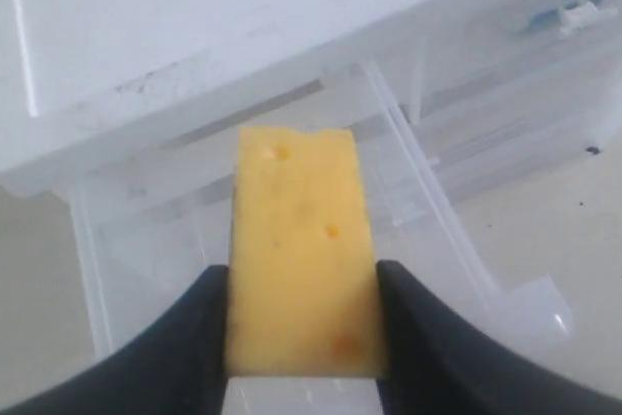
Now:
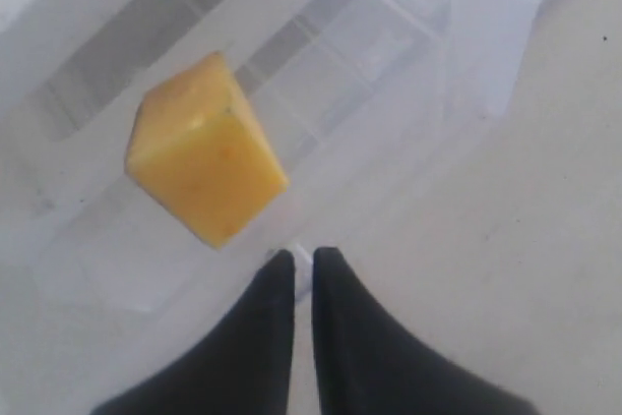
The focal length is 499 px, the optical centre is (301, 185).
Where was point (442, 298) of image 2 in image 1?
hidden
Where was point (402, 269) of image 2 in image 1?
hidden
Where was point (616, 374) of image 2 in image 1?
out of view
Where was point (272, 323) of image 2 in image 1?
on the gripper
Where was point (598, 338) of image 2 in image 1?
out of view
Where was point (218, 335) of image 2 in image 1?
on the gripper
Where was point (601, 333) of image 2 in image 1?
out of view
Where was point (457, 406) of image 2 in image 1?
on the gripper
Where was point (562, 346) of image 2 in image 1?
out of view
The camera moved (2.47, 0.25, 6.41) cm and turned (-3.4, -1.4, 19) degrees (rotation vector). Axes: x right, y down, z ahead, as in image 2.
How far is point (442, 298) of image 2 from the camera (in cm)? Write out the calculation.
Same point in image 1: hidden, so can't triangulate
Estimated depth ≈ 29.9 cm
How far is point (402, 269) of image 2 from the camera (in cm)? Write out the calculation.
Same point in image 1: hidden, so can't triangulate
Estimated depth ≈ 31.3 cm
